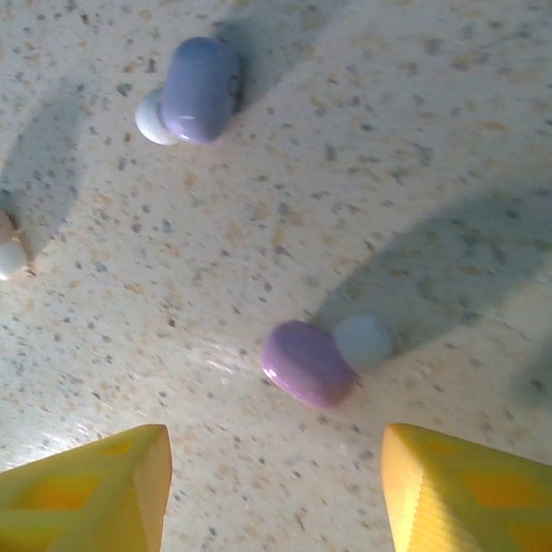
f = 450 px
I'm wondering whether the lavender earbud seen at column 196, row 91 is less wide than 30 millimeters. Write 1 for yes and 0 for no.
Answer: 1
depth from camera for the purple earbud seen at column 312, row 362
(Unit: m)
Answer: 0.101 meters
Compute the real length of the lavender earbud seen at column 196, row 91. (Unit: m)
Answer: 0.025 meters
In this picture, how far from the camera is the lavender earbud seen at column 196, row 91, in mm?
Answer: 91 millimeters
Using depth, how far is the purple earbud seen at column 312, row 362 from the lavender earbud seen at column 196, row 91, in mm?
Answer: 63 millimeters
